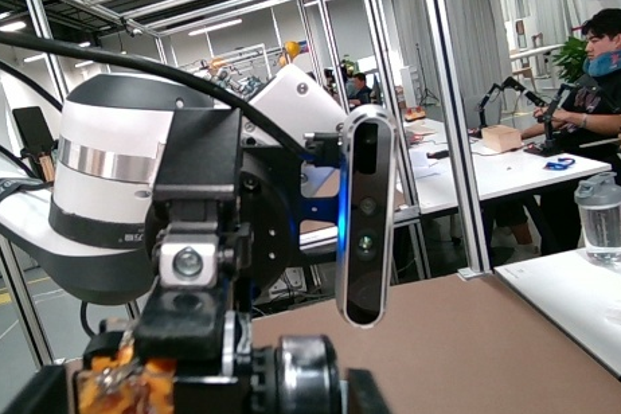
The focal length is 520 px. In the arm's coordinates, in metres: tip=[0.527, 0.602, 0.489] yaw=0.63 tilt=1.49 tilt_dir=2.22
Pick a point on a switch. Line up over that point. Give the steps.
Switch: pixel (200, 406)
Where the gripper would land: (210, 383)
Gap right in the image ≈ 0.001 m
Gap up in the image ≈ -0.024 m
Image right, in the arm's axes = (cos(yaw), sin(yaw)) = (cos(0.63), sin(0.63)) = (0.808, 0.589)
Image up, in the arm's axes = (-sin(yaw), cos(yaw)) = (-0.589, 0.808)
Move = gap right × image right + gap up × image up = 0.001 × (0.808, 0.589) + (-0.024) × (-0.589, 0.808) = (0.015, -0.019) m
Goal = tip + move = (0.527, 0.602) + (0.015, -0.019) = (0.542, 0.583) m
Distance to move = √(0.015² + (-0.019)²) = 0.024 m
Lined up before moving (within 0.02 m)? 0.024 ≥ 0.02, so no
